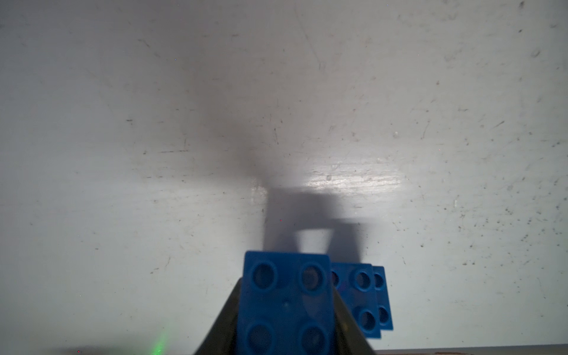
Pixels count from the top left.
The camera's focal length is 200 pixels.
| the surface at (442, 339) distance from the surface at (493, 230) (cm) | 12.7 |
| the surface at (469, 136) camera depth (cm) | 11.6 |
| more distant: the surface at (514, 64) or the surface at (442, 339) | surface at (442, 339) |
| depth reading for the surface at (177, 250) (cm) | 15.2 |
